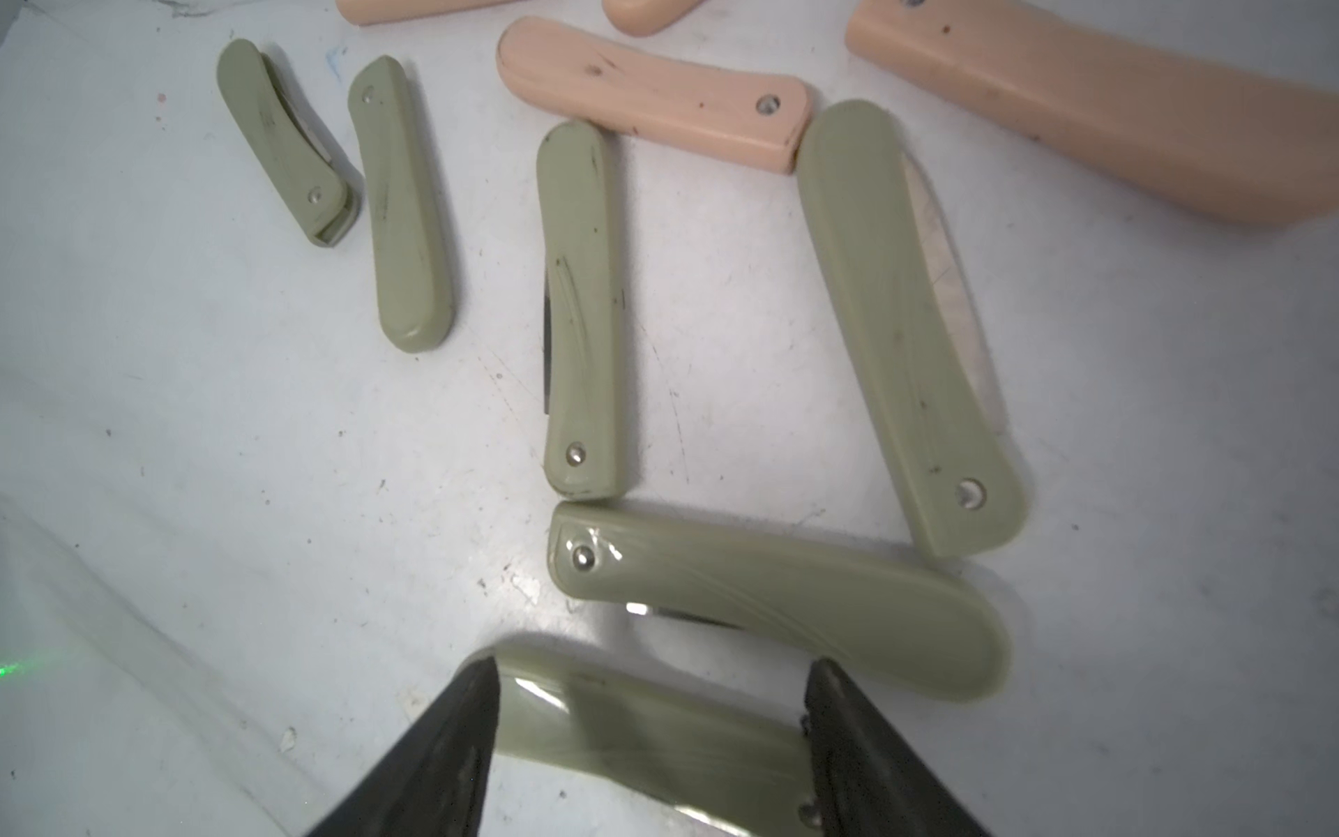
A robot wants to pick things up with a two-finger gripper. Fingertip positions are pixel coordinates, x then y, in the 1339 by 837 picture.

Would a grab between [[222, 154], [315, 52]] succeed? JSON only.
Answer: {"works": true}

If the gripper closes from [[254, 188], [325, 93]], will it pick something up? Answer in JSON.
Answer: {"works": true}

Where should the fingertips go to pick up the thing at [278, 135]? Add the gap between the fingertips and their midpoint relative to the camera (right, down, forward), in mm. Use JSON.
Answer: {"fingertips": [[251, 183], [325, 93]], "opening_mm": 44, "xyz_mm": [-139, -100, 179]}

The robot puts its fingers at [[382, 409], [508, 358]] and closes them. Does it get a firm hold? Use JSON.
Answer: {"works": false, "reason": "misses"}

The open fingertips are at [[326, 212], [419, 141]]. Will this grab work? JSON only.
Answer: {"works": false, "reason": "blocked"}

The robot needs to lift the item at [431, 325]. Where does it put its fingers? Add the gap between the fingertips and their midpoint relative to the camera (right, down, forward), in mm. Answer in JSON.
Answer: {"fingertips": [[362, 259], [474, 214]], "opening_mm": 45, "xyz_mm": [-77, -55, 152]}

